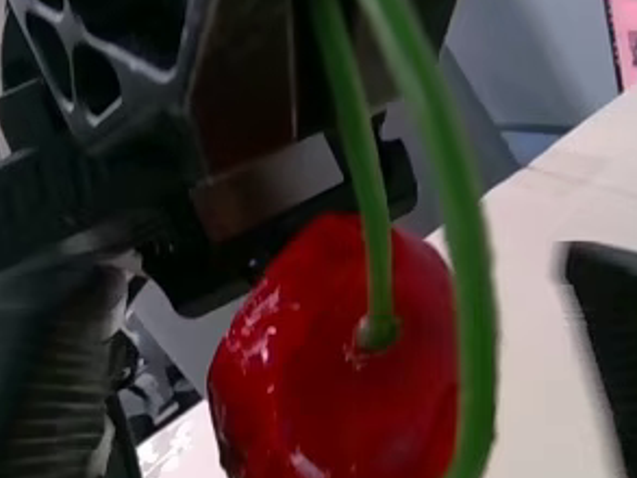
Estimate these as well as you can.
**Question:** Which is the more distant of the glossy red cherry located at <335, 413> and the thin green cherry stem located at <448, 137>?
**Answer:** The glossy red cherry

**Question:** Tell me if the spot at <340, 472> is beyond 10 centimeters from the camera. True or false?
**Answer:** False

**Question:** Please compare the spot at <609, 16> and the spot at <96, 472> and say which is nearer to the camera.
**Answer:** The spot at <96, 472>

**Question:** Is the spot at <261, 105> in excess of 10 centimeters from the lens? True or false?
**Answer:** False

